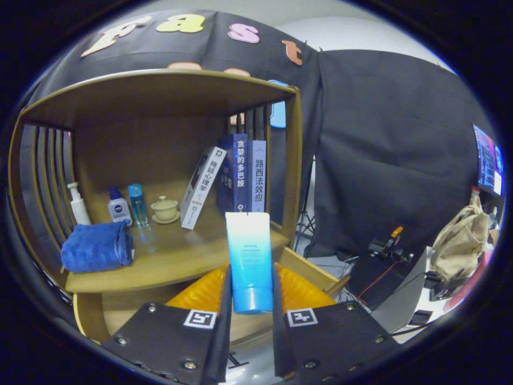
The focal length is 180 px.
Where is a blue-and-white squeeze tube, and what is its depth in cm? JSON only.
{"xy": [249, 260], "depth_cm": 13.1}
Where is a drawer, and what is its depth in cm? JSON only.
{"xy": [308, 267], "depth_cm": 32.8}
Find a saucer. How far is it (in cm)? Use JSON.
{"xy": [165, 220], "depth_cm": 44.9}
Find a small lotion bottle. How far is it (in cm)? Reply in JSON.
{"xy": [119, 207], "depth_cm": 38.8}
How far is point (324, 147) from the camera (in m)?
1.034
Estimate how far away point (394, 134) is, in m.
0.675
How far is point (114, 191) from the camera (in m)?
0.374
